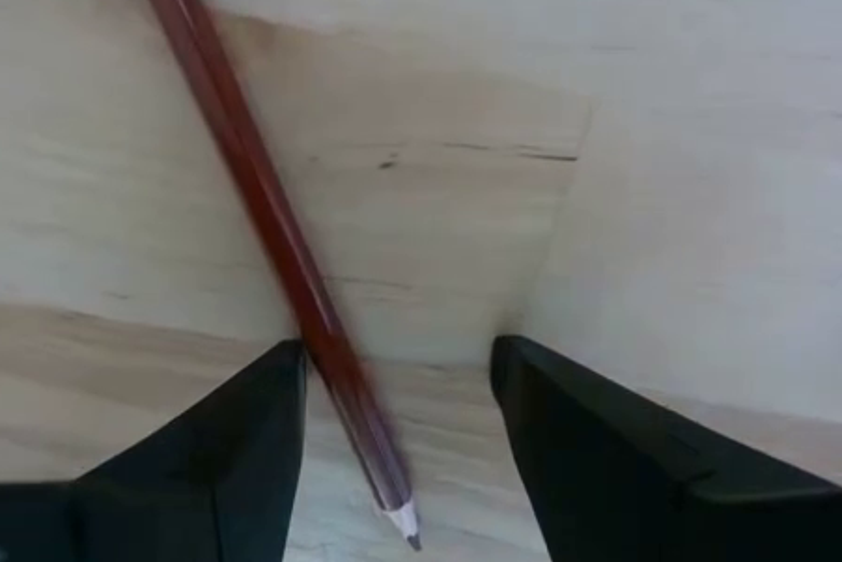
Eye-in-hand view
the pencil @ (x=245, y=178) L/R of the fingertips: left
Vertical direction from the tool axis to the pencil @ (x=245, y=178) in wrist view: up
